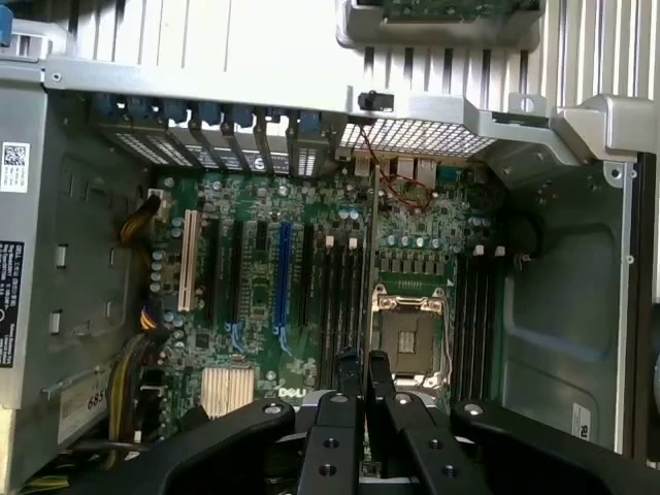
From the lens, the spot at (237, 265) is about 0.355m away.
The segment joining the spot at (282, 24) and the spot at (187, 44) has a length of 0.092m.
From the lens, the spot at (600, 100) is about 0.242m away.
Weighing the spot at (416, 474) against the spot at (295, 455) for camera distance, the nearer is the spot at (416, 474).
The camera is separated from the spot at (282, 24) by 0.388m.
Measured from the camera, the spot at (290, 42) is 0.388m away.
